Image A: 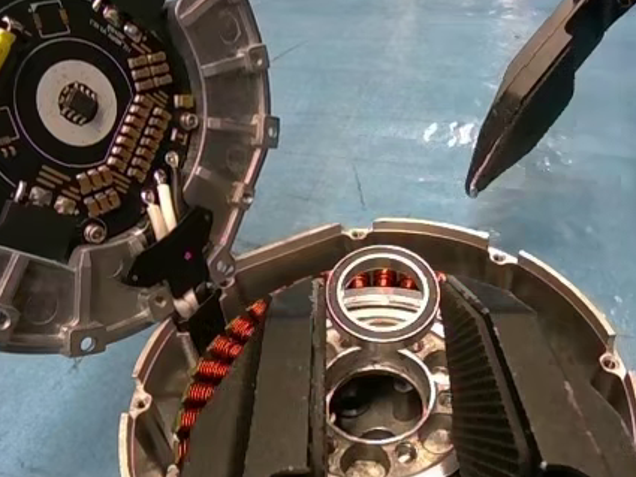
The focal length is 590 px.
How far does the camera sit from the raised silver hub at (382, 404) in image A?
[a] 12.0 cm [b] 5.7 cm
a

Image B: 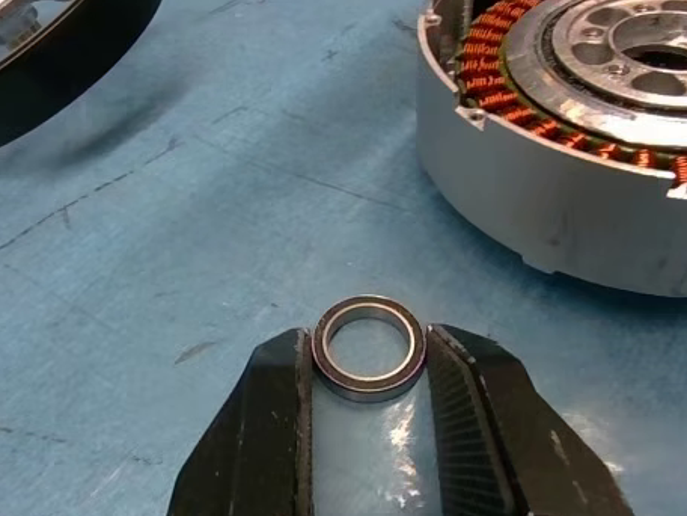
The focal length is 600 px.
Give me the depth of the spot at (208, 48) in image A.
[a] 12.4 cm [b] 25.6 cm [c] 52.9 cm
a

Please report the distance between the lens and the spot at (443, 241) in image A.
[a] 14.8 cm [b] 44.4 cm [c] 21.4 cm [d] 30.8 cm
a

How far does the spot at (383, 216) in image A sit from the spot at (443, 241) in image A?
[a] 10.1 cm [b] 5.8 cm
b

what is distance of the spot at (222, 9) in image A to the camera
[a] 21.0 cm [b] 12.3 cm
b

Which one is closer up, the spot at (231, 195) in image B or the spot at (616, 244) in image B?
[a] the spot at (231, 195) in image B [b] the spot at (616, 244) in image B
b

